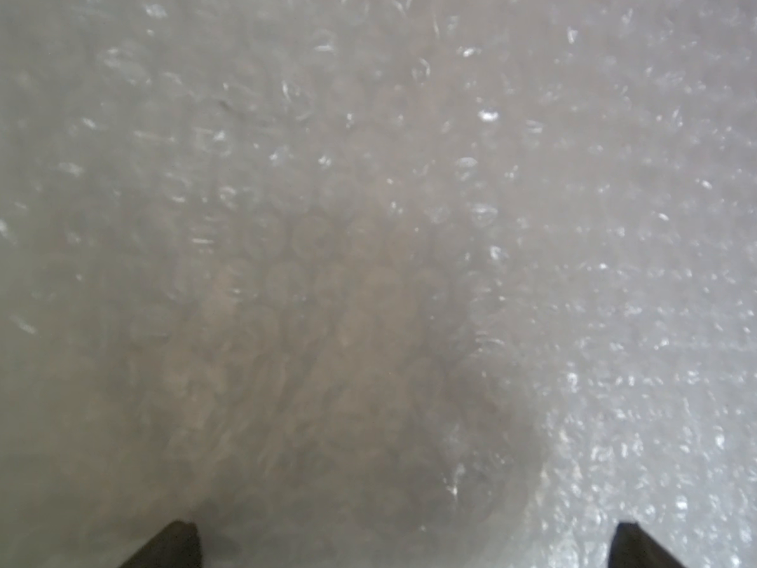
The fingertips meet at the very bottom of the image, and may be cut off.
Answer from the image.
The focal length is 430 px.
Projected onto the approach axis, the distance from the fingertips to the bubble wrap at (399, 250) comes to 3.3 centimeters.
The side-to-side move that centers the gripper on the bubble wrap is 0.1 centimeters left.
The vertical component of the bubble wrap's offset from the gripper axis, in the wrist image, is 5.3 centimeters up.
